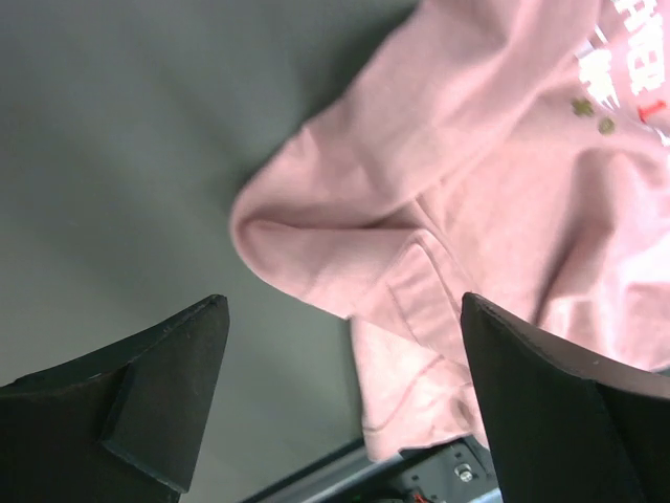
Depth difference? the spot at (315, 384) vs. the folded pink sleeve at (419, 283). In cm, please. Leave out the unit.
6.8
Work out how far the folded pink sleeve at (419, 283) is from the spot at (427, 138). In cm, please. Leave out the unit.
7.2
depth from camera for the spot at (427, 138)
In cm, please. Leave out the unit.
16.1
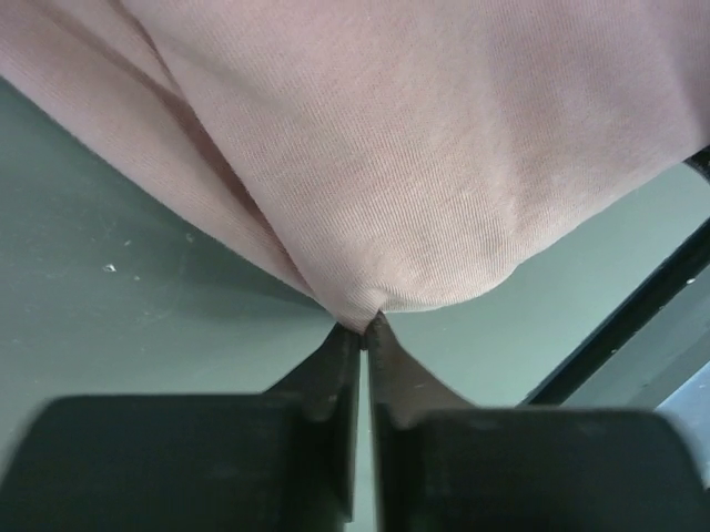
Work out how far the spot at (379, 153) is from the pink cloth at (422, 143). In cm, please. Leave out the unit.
1.1
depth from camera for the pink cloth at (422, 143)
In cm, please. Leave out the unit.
10.4
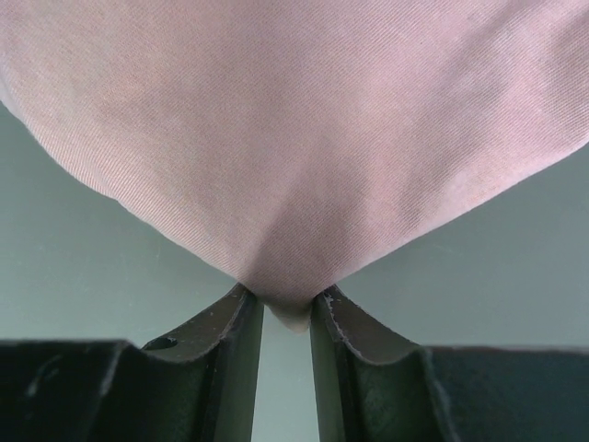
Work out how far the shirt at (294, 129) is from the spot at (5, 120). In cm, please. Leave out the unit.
10.7
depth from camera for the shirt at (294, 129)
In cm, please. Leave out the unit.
10.2
